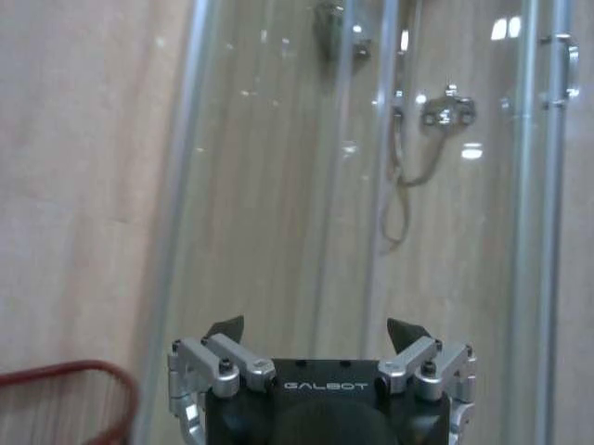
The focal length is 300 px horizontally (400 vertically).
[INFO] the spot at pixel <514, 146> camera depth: 1.173 m.
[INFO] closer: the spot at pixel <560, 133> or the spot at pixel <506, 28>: The spot at pixel <560, 133>.
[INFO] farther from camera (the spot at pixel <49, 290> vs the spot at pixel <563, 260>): The spot at pixel <563, 260>.
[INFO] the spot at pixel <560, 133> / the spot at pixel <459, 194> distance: 0.419 m.
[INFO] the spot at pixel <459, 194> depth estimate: 1.222 m.
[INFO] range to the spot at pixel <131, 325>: 0.669 m.
